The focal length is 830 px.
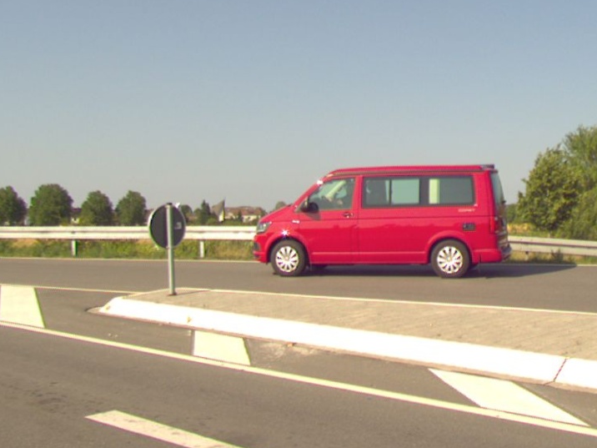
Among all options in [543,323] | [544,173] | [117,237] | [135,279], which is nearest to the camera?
[543,323]

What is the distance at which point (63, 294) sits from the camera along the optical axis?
1402 centimetres

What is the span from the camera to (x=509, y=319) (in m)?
8.77

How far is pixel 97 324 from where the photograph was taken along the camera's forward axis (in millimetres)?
10507

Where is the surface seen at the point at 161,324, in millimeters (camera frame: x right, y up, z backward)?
(-1644, -1181, -10508)

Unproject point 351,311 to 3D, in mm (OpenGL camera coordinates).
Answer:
(640, -991, -9751)

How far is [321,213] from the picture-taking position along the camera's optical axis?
15.0m

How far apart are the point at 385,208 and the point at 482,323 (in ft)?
21.3

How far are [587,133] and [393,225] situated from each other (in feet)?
187

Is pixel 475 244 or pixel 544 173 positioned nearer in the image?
pixel 475 244

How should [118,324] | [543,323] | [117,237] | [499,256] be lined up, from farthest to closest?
1. [117,237]
2. [499,256]
3. [118,324]
4. [543,323]

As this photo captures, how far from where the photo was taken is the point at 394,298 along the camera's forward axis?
12.1 meters

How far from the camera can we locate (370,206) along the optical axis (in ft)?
49.4

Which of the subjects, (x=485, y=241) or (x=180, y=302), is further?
(x=485, y=241)

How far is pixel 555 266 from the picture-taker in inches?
664

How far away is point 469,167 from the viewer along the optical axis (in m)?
14.3

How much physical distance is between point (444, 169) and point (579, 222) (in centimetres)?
2547

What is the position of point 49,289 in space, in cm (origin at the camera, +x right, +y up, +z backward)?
(-425, -108, -1507)

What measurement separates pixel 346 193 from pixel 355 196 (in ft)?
0.74

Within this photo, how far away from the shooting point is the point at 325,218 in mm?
14991

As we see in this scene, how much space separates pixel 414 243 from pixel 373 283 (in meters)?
1.02

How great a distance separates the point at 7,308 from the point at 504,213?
7899mm

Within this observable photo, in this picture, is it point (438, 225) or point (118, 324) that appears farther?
point (438, 225)
